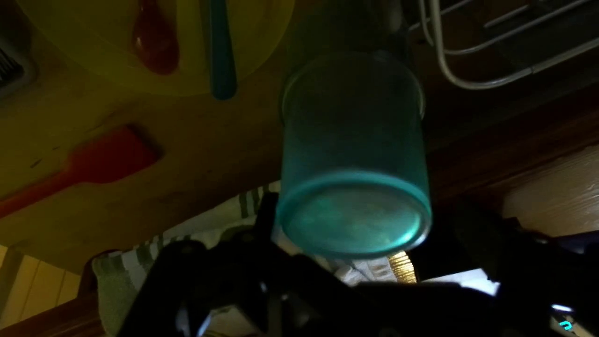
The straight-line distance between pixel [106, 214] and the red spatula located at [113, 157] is eleven centimetres.
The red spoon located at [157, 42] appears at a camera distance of twenty-seven centimetres.
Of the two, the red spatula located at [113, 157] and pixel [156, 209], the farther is pixel [156, 209].
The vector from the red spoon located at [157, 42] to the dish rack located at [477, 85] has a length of twenty-four centimetres.
